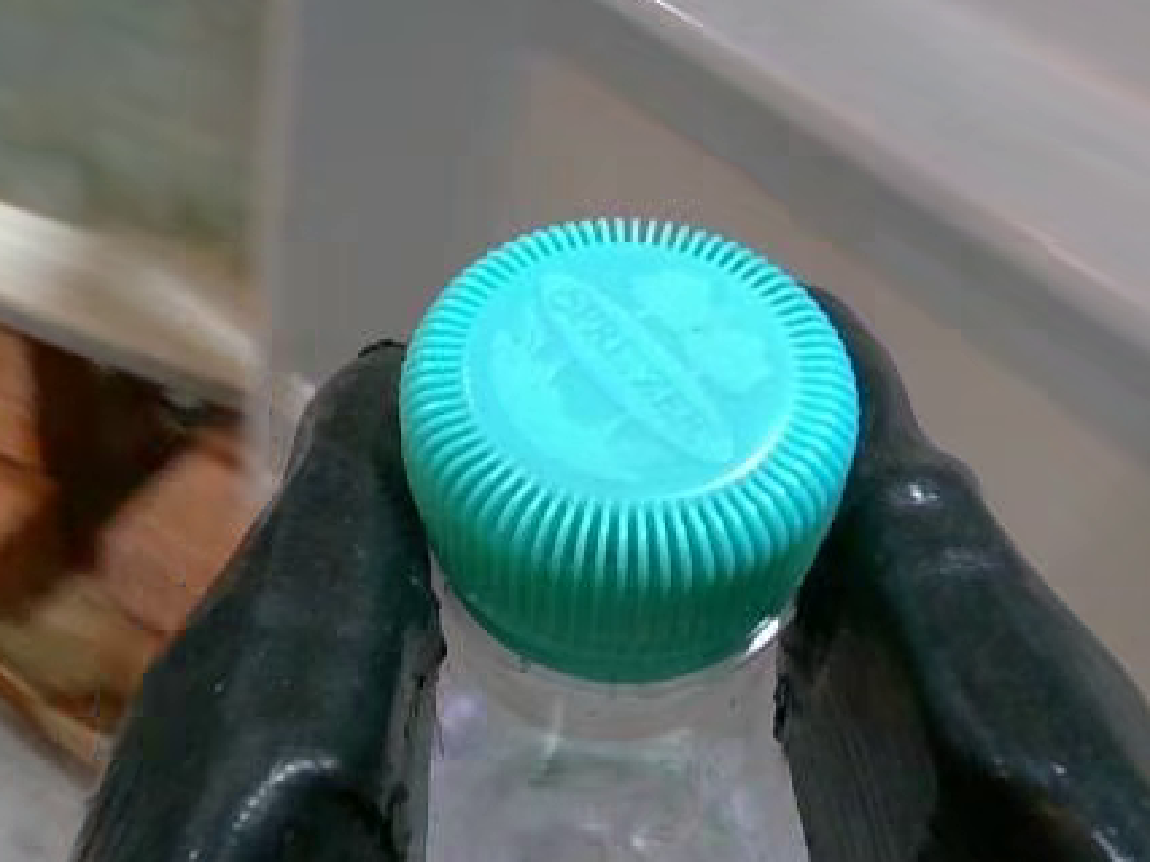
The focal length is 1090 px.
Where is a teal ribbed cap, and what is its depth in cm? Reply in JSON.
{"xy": [628, 400], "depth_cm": 7.3}
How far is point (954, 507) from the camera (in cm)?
6.9
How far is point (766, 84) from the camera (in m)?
0.234
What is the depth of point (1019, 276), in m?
0.213
